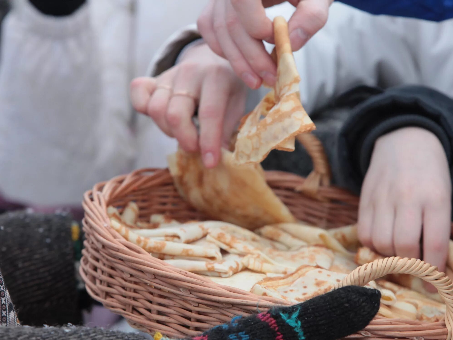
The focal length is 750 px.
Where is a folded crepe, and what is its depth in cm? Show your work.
Location: (274, 109)
Edges: (259, 162), (287, 22)
Span in the image = sqrt((287 - 259)**2 + (162 - 22)**2) = 143 px
Real span ~ 14.6 cm
Distance from the camera = focal length * real span / span in the image = 750 * 14.6 / 143 = 76.6 cm
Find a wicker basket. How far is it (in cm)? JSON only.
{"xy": [382, 339], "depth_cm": 68.8}
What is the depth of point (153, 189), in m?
0.976
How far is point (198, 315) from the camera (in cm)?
72.7
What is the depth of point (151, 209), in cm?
96.8
